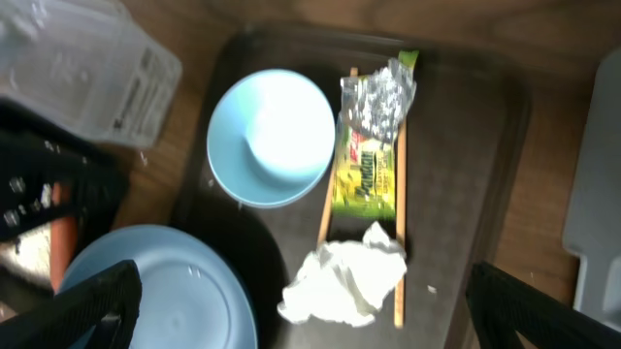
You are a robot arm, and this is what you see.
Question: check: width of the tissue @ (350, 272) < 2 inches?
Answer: Nope.

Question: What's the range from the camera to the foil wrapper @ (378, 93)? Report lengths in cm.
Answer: The foil wrapper @ (378, 93) sits about 27.1 centimeters away.

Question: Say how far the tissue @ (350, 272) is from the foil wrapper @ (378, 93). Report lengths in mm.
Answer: Roughly 155 millimeters.

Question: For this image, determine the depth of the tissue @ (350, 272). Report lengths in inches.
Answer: Close to 10.5 inches.

